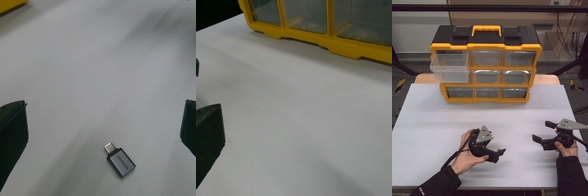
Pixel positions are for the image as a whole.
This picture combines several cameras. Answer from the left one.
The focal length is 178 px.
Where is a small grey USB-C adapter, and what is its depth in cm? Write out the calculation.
Position in the image: (120, 159)
Opposite edges: (107, 144), (128, 172)
Span in pixels = √((128 − 107)² + (172 − 144)²) = 35 px
Real span ≈ 2.7 cm
Depth = focal length × real span / span in pixels = 178 × 2.7 / 35 = 13.7 cm
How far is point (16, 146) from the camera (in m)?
0.08
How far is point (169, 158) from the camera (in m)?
0.14
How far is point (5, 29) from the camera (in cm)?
24.5
